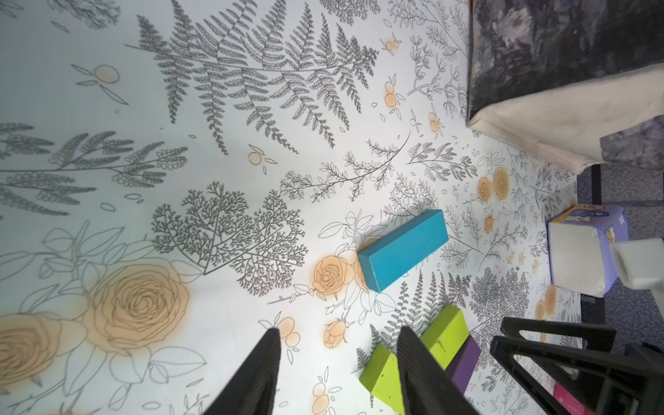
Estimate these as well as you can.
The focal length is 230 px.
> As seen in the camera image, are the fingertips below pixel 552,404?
No.
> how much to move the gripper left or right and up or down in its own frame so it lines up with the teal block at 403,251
You'd move 5.3 cm right and 2.4 cm down.
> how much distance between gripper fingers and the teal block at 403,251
The teal block at 403,251 is 10.5 cm away.
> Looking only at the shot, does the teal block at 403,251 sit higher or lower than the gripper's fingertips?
The teal block at 403,251 is higher in the shot.
